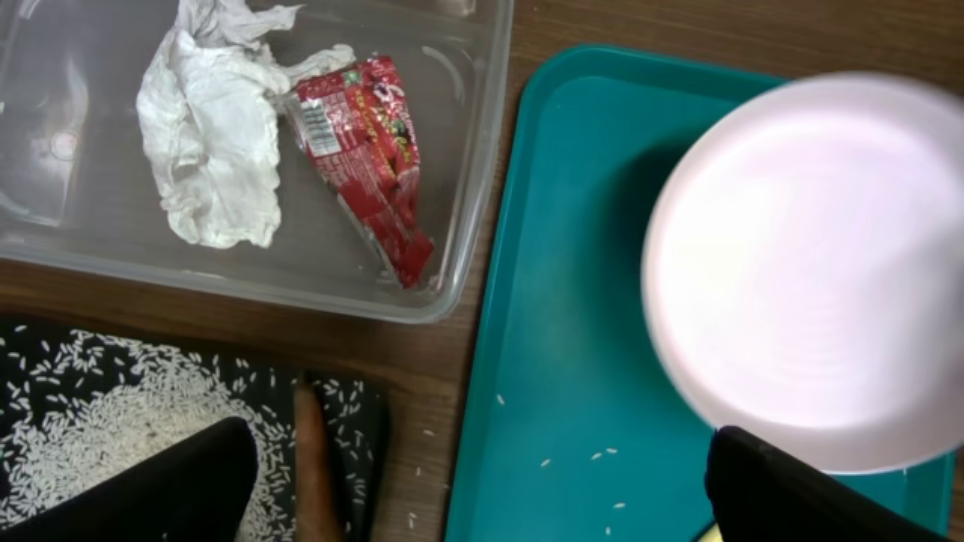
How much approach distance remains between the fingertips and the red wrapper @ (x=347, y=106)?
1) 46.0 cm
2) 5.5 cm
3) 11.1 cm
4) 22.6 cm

4) 22.6 cm

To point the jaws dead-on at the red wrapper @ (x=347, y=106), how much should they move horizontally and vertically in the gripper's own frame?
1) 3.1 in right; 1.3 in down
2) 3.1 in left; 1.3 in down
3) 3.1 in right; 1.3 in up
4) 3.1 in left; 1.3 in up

4) 3.1 in left; 1.3 in up

